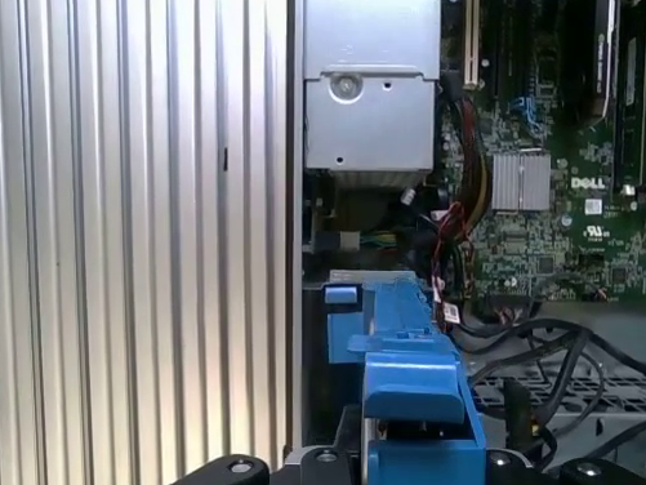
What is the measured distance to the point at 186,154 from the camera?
420mm

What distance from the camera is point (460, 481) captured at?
99mm

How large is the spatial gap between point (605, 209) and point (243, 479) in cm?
37.2

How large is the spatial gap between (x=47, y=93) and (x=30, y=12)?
0.210 ft

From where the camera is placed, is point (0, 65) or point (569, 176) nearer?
point (569, 176)

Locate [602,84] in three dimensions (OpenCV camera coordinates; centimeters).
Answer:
(17.7, -10.0, 31.6)

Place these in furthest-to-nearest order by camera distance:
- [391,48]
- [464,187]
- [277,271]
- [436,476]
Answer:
[277,271] → [464,187] → [391,48] → [436,476]

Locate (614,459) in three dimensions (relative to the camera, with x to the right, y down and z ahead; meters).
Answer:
(0.184, 0.137, 0.303)

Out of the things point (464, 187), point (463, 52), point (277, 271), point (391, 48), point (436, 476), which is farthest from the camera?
point (277, 271)

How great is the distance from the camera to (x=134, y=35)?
16.58 inches

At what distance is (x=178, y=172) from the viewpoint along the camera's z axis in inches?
16.58

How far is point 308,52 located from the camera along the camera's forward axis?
0.817 feet

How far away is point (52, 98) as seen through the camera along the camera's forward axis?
426 mm

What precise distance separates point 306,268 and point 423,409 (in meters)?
0.178

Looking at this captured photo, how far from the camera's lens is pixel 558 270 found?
38.6 cm

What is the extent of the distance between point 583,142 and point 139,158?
0.348m

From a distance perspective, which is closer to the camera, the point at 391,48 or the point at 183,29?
the point at 391,48

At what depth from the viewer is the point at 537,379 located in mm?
386

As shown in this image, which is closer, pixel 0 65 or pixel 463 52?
pixel 463 52

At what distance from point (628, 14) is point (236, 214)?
1.085 ft

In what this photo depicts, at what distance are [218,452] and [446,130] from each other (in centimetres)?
31.4

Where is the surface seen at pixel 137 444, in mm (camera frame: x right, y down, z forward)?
(-154, 168, 424)

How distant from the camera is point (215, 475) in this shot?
0.108 m
